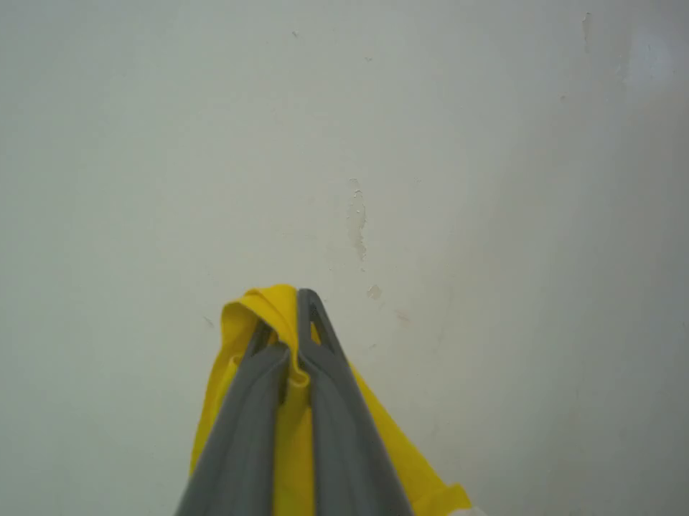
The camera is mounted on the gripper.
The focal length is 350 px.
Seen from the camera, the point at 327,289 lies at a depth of forty centimetres.
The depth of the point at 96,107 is thirty-three centimetres.
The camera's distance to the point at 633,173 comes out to fifty centimetres.
